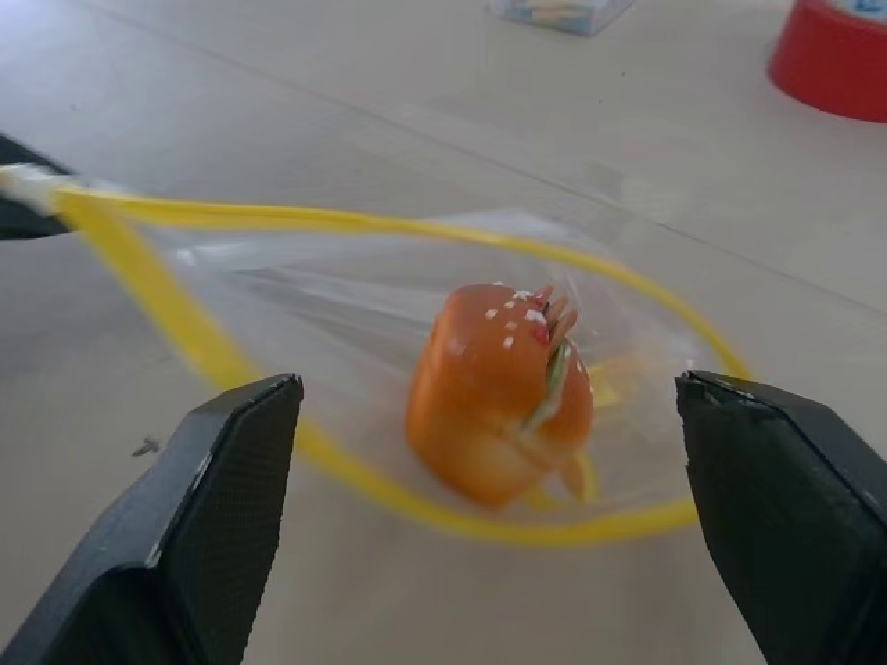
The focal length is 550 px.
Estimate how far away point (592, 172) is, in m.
0.273
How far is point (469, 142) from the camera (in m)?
0.293
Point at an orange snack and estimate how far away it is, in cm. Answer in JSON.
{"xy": [501, 395], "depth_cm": 13.4}
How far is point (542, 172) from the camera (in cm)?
27.4
